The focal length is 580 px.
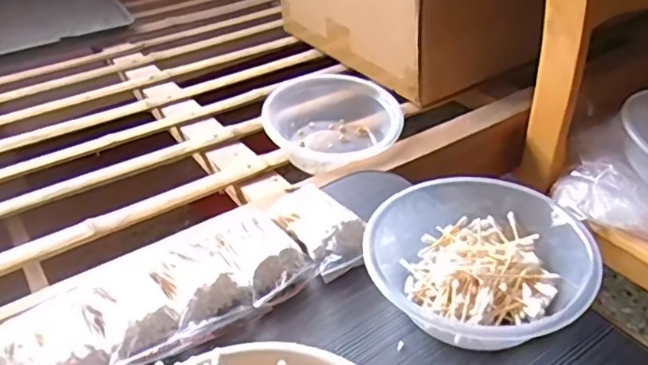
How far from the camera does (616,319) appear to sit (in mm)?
1074

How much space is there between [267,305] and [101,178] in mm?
352

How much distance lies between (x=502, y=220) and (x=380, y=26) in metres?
0.402

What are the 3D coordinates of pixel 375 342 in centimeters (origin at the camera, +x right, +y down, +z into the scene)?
(4.0, 12.3, 45.0)

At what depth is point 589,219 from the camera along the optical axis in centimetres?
65.4

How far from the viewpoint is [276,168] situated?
721 millimetres

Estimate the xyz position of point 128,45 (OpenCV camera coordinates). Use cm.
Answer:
(-34.7, -24.2, 103.7)

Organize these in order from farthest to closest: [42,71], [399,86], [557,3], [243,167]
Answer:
[42,71], [399,86], [243,167], [557,3]

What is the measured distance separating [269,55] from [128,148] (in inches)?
12.78

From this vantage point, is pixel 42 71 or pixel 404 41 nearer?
pixel 404 41

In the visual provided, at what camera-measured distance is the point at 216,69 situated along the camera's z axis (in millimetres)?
976

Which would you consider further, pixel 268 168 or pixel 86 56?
pixel 86 56

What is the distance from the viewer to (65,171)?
777mm

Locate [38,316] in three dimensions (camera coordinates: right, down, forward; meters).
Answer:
(-0.217, 0.102, 0.445)

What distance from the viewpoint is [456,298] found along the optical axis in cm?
45.2

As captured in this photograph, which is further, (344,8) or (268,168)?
(344,8)

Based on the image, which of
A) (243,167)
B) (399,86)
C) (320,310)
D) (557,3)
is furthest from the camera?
(399,86)

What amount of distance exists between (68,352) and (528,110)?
0.566m

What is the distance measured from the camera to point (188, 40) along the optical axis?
1.051 metres

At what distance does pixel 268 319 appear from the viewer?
1.587 feet

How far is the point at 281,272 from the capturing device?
482 millimetres

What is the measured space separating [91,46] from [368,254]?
0.810 meters

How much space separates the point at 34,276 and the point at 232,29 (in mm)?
537
